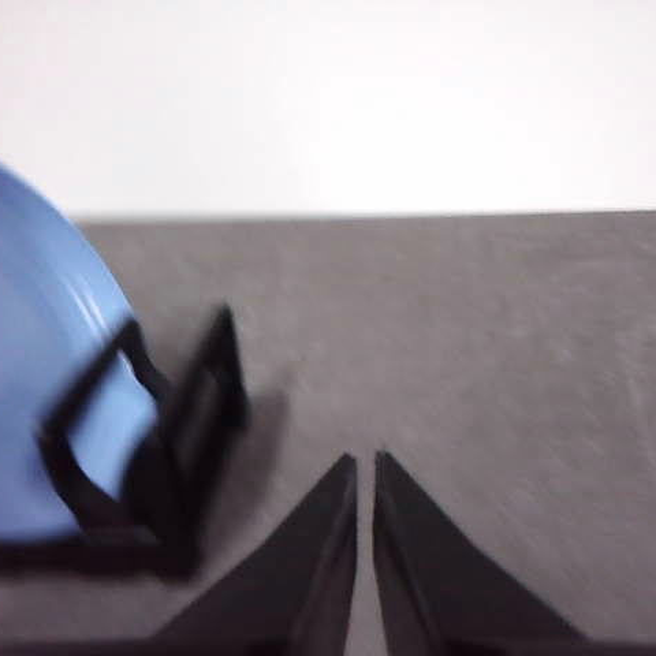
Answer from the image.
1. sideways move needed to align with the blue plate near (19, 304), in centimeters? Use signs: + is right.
-18.8
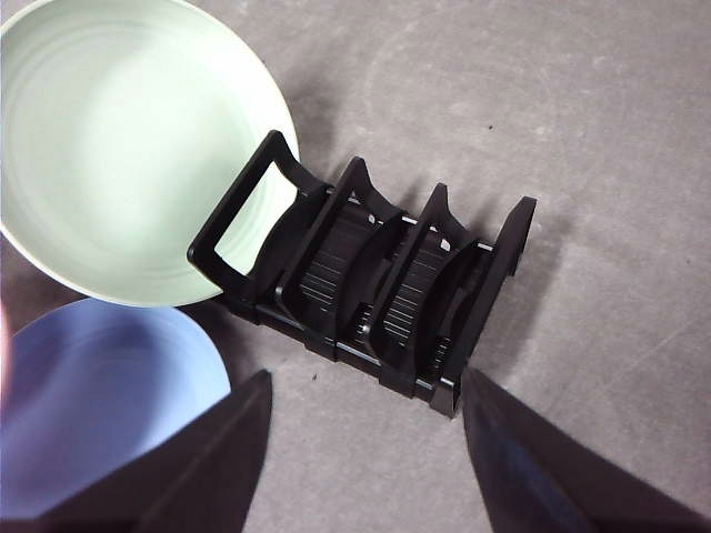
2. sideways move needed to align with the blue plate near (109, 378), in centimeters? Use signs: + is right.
-17.7
